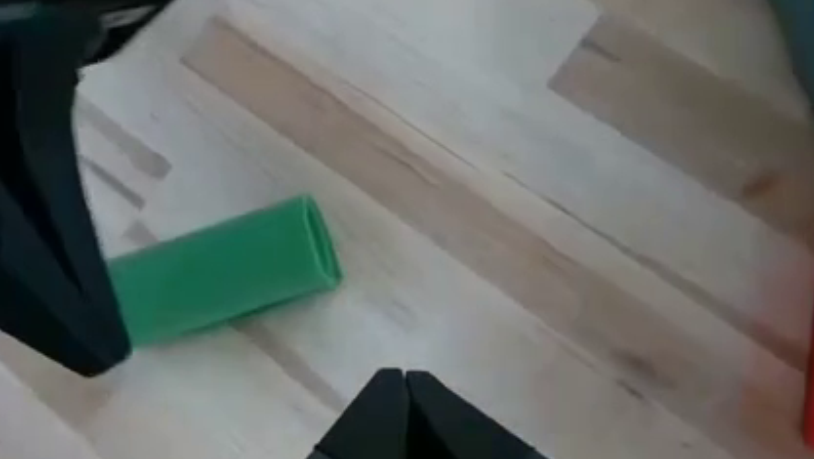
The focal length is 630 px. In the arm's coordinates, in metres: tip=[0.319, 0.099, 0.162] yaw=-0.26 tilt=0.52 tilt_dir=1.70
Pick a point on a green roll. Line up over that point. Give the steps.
Green roll: at (254, 262)
Spot straight below the gripper: (455, 377)
Offset right in the picture ≈ -0.081 m
Offset up in the picture ≈ 0.048 m
Picture right, in the arm's axes = (cos(yaw), sin(yaw)) = (cos(-0.26), sin(-0.26)) = (0.966, -0.257)
Picture up, in the arm's axes = (-sin(yaw), cos(yaw)) = (0.257, 0.966)
Move = offset right · picture right + offset up · picture up = -0.081 · (0.966, -0.257) + 0.048 · (0.257, 0.966) = (-0.066, 0.067) m
Target = tip + move = (0.319, 0.099) + (-0.066, 0.067) = (0.253, 0.166) m
Length of the move = √((-0.066)² + 0.067²) = 0.094 m
Lined up before the move (within 0.02 m)? 0.094 ≥ 0.02, so no
